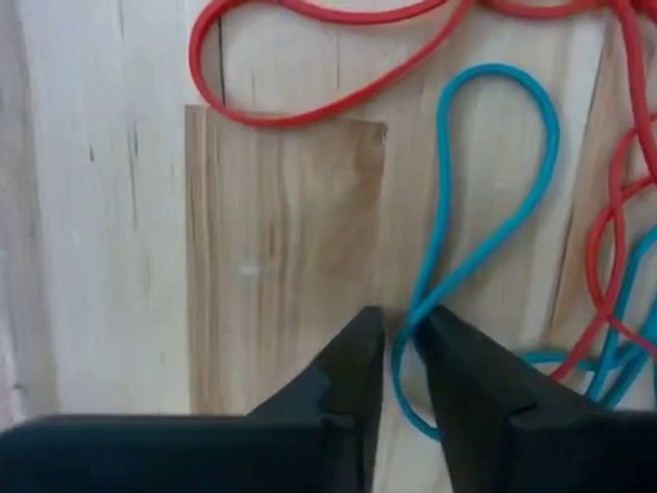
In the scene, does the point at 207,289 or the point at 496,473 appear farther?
the point at 207,289

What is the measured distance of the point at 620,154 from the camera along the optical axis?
0.275 feet

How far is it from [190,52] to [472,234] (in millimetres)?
67

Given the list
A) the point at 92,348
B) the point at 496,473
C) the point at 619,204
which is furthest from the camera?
the point at 92,348

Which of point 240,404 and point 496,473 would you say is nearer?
point 496,473

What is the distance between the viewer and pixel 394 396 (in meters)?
0.106

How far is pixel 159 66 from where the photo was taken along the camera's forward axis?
0.088 meters

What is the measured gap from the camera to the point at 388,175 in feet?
0.301

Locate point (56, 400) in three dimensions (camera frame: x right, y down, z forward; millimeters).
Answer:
(-65, 37, 111)

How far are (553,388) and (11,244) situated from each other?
10.9cm

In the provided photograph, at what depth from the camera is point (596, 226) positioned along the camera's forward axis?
3.47 inches

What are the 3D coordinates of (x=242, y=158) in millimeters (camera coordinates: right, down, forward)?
(-17, -18, 92)

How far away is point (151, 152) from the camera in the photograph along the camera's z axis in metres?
0.093

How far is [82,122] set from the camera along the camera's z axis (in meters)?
0.092

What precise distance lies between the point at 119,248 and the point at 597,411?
0.309ft

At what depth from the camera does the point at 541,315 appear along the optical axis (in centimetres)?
9.6

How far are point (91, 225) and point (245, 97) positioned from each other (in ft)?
0.141
